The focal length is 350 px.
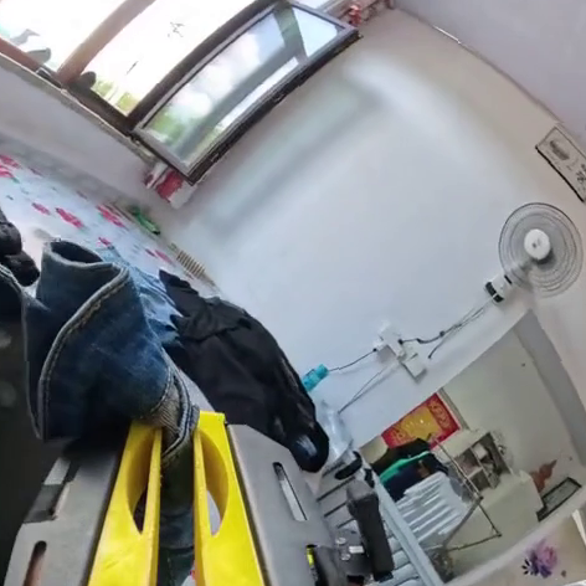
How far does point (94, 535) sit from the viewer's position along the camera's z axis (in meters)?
0.052

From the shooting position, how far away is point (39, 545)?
0.150ft

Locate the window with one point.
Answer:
(168, 41)

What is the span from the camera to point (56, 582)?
3.9 centimetres

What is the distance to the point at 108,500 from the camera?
0.064 meters

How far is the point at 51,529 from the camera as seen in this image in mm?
50

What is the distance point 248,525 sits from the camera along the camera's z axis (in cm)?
6.8

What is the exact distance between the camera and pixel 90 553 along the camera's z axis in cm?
4.8

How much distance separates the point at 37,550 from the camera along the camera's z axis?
0.045 m
